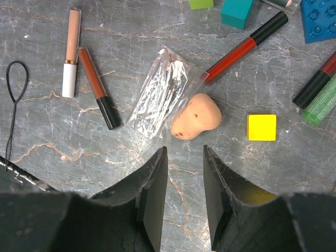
Prompt: Tell me how much farther the gripper must advance to line up with the peach sponge seen at (196, 117). Give it in cm. Just the number.
Response: 6.2

Prompt: Does the hand's line of travel pass the peach sponge seen at (196, 117) at a distance of 1.5 cm or less? Reply YES or NO.
Response: NO

Prompt: Estimate the left/right move needed to align the gripper with the green tube seen at (333, 92). Give it in cm. Just the number. Use signs: + is right.
Response: 13.8

